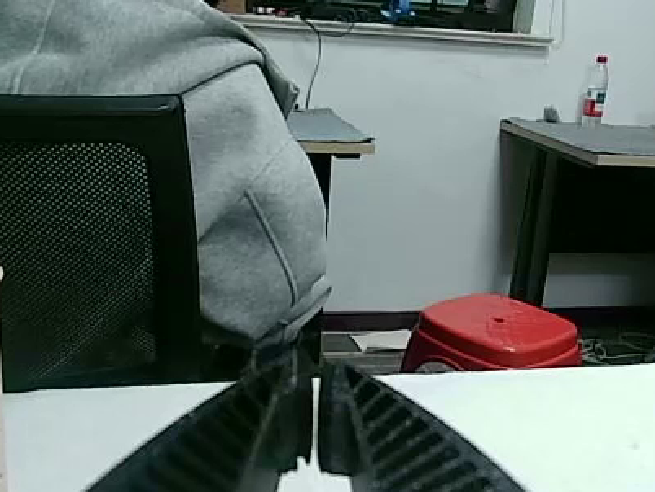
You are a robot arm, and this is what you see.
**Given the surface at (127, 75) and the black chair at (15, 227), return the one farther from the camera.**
the surface at (127, 75)

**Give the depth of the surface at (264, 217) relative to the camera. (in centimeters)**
60.0 centimeters

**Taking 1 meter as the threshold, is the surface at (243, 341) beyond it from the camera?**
no

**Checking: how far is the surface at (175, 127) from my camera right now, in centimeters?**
46.1 centimeters

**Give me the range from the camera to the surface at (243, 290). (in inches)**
23.8 inches

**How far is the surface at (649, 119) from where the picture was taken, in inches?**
63.5 inches

